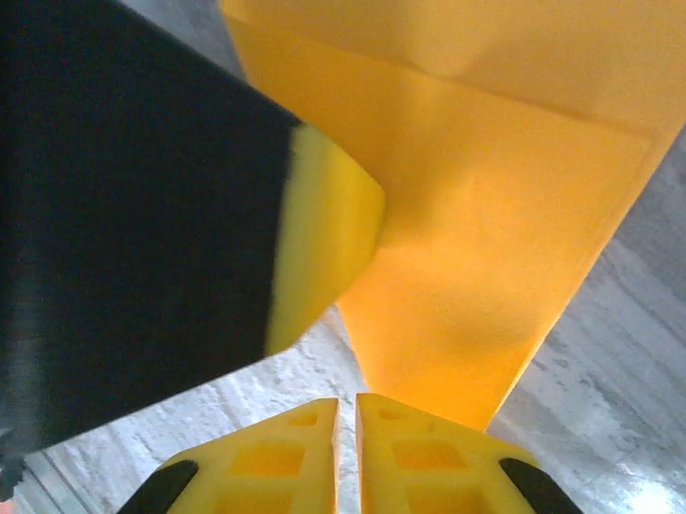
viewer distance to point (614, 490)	0.08 m.
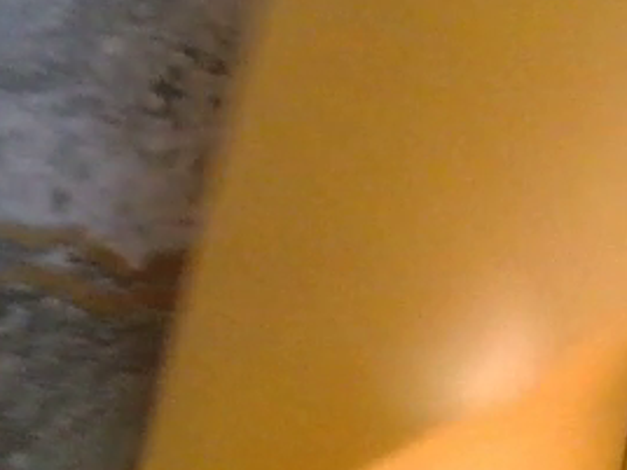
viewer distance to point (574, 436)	0.12 m.
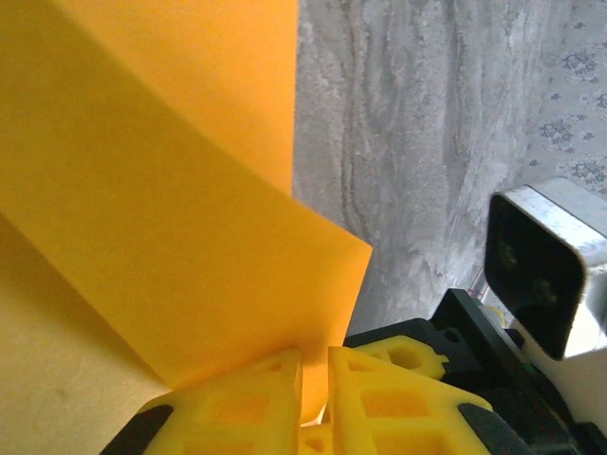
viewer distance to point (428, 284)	0.29 m.
